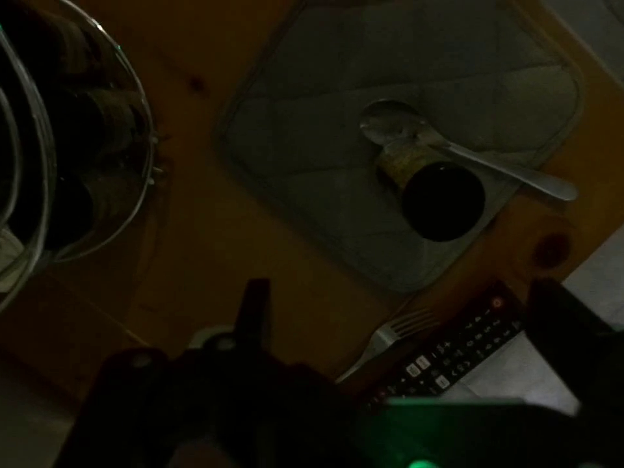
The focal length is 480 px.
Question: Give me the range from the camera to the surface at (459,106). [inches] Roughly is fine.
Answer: 14 inches

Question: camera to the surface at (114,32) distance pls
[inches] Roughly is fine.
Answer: 14 inches

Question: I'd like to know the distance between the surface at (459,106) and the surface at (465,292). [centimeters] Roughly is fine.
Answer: 15 centimeters

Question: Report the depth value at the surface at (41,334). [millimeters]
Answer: 410 millimeters

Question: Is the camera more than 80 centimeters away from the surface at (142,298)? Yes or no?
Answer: no

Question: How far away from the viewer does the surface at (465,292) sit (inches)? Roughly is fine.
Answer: 16 inches

